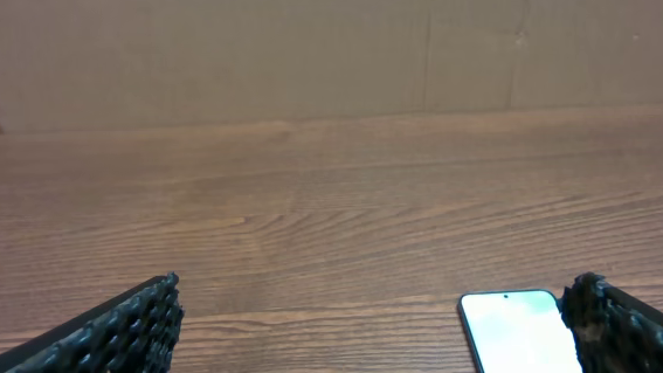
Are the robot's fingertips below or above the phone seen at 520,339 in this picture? Above
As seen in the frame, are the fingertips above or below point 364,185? Below
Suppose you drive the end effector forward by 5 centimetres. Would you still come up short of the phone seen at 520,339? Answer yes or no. Yes
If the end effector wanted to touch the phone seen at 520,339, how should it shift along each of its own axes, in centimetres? Right 11.2 centimetres / down 15.6 centimetres / forward 11.3 centimetres
